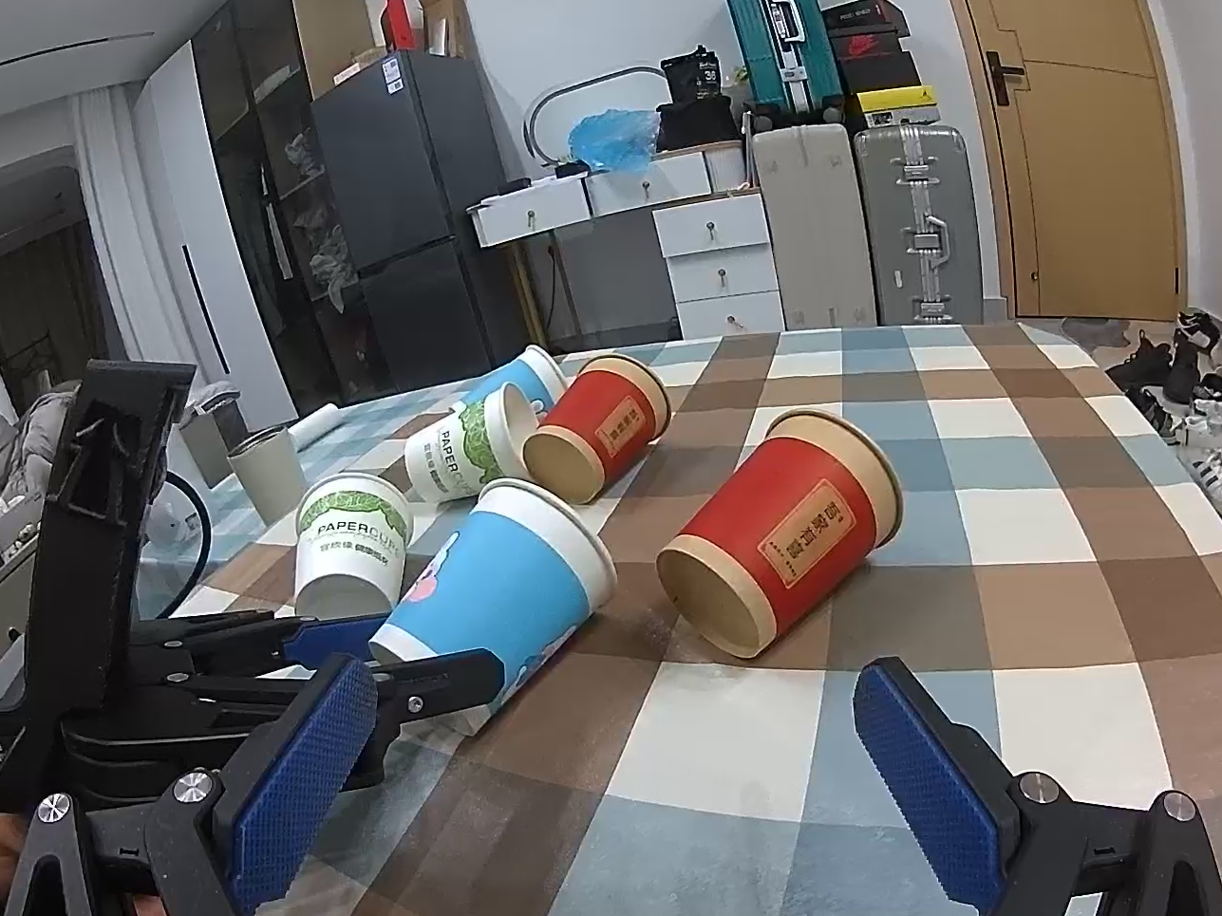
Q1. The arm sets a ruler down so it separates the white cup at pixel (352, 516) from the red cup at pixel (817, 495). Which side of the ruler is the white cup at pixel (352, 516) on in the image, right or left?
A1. left

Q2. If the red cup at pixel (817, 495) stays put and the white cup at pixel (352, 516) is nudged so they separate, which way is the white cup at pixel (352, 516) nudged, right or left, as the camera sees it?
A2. left

